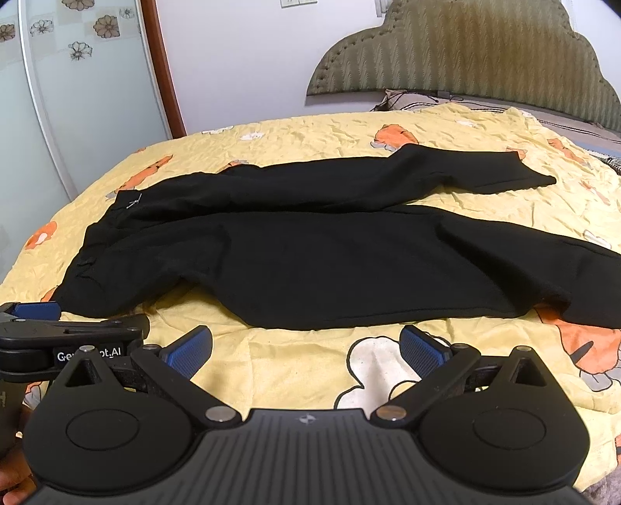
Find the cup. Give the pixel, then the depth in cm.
No cup in view, so I can't say.
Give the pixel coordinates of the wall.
(241, 58)
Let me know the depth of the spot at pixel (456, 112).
It's about 69.6cm away.
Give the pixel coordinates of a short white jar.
I can't see the short white jar here.
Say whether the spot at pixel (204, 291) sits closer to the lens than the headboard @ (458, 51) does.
yes
